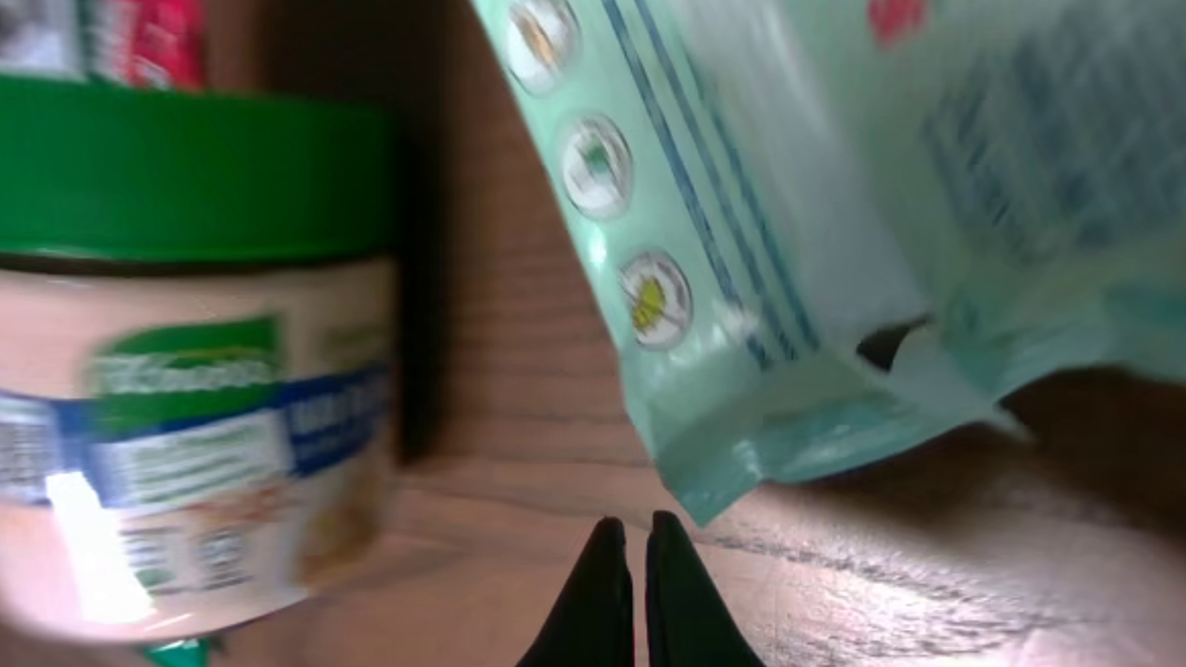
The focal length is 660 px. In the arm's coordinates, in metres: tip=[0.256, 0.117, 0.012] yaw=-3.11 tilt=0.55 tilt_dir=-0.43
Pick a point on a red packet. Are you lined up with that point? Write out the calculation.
Red packet: at (147, 3)
Going straight down, the gripper lands at: (693, 508)
Offset right in the image ≈ -0.138 m
Offset up in the image ≈ 0.098 m
Image right, in the arm's axes = (cos(yaw), sin(yaw)) = (cos(-3.11), sin(-3.11)) = (-1.000, -0.032)
Image up, in the arm's axes = (-sin(yaw), cos(yaw)) = (0.032, -1.000)
Move = offset right · image right + offset up · image up = -0.138 · (-1.000, -0.032) + 0.098 · (0.032, -1.000) = (0.141, -0.094) m
New position = tip + move = (0.256, 0.117) + (0.141, -0.094) = (0.397, 0.023) m
Length of the move = √(0.141² + (-0.094)²) = 0.169 m
Lined up (within 0.02 m)? 0.169 ≥ 0.02, so no
